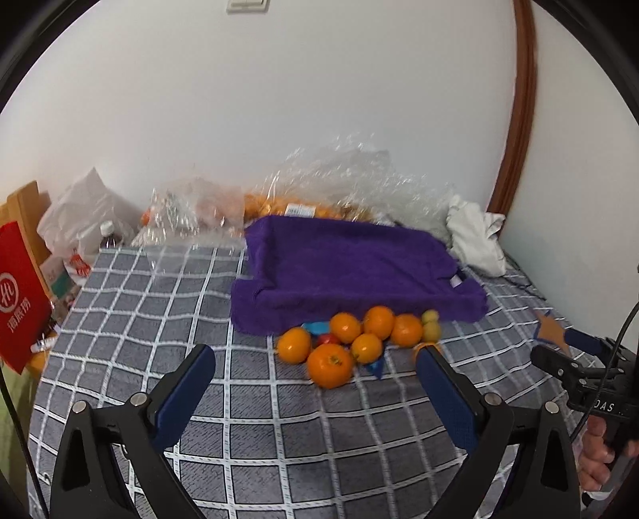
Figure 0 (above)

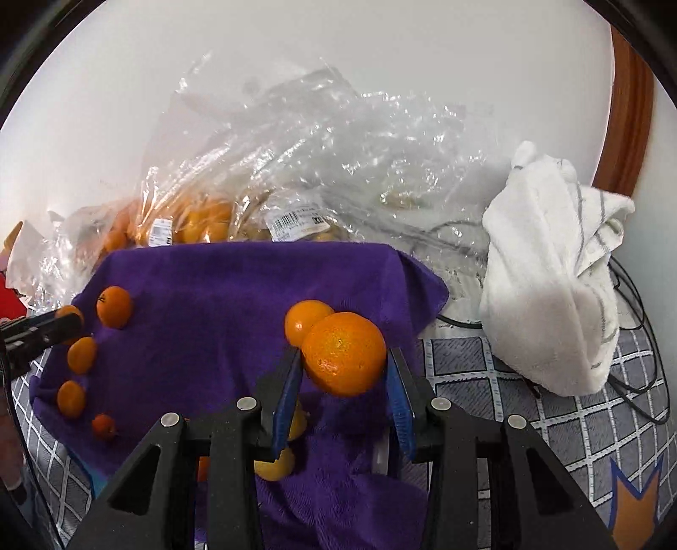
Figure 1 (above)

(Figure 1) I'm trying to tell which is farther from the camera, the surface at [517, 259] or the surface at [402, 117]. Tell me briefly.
The farther one is the surface at [402, 117].

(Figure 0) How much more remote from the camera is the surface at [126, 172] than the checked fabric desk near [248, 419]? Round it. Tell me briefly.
Approximately 0.25 metres.

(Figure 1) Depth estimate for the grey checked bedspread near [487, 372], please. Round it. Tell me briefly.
0.15 metres or so.

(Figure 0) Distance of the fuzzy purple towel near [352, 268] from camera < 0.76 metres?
yep

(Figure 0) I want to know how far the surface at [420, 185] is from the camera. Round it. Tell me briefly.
0.51 metres.

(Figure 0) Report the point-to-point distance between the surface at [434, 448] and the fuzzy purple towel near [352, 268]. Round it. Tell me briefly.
Approximately 0.28 metres.

